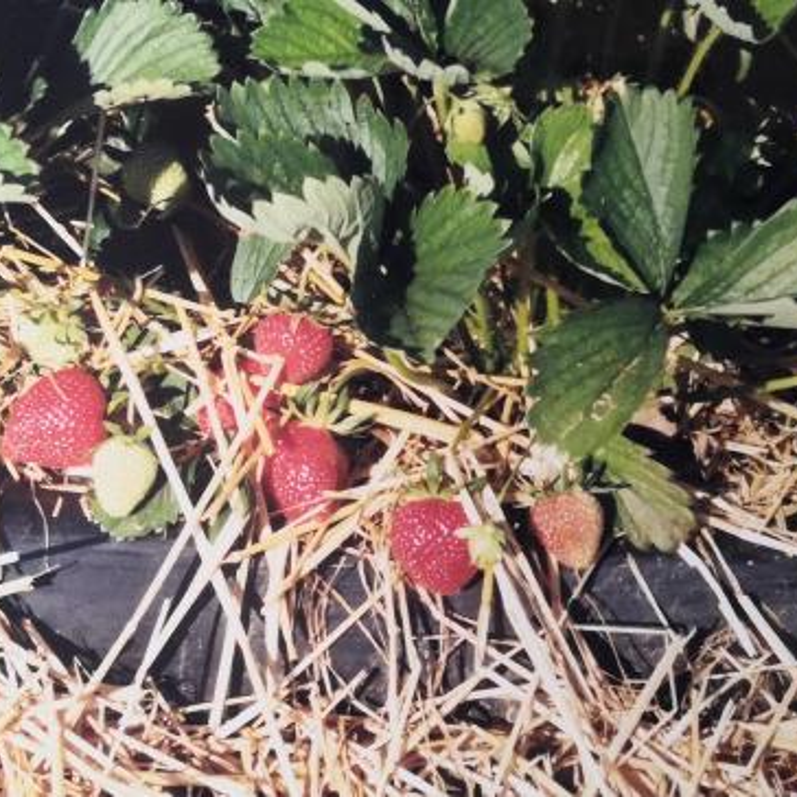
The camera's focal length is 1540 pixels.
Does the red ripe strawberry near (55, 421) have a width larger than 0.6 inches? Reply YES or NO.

YES

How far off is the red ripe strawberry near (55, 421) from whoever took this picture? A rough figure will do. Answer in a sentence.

In this image, the depth of the red ripe strawberry near (55, 421) is roughly 20 inches.

